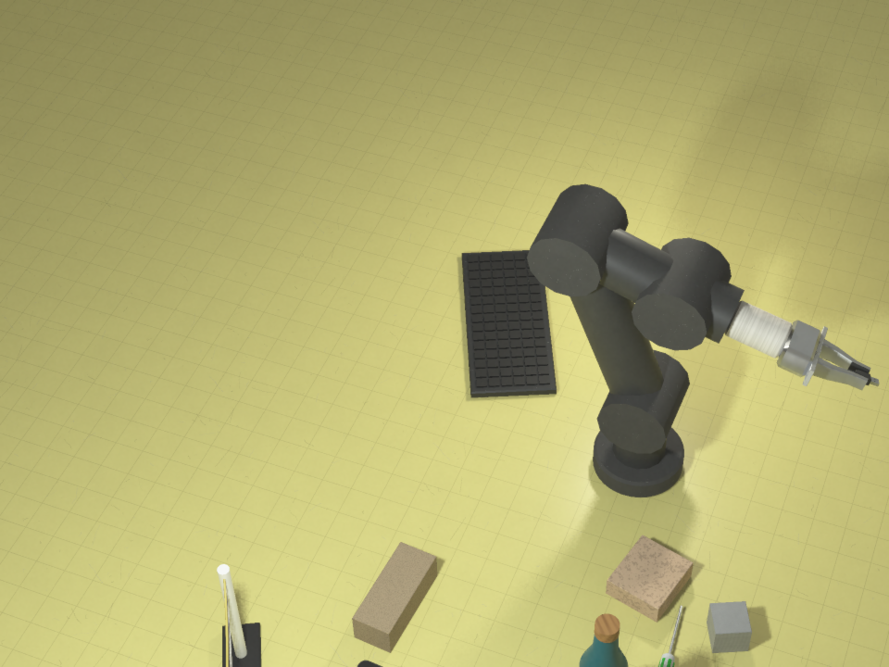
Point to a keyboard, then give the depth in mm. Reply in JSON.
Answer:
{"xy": [507, 326], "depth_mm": 2591}

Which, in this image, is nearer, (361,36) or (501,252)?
(501,252)

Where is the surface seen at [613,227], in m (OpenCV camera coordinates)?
(0.216, -0.136, 2.127)

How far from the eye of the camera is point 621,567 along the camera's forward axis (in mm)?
2263

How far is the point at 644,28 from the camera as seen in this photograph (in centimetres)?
311.8

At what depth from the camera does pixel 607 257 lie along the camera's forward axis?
2.112 meters

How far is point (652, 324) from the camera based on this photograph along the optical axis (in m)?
2.131

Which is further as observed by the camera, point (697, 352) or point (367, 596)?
point (697, 352)

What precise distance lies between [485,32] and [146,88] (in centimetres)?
63.8

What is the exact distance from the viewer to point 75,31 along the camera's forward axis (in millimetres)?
3155

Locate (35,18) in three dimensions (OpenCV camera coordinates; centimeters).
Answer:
(-78.3, -60.2, 318.3)

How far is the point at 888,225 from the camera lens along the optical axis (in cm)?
274.6

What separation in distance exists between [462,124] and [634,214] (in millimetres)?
372

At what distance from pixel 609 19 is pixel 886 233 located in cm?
72.1

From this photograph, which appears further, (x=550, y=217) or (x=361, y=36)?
(x=361, y=36)

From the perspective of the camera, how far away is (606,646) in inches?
77.99

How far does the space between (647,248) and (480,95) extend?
3.114ft

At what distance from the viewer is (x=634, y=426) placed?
7.486ft
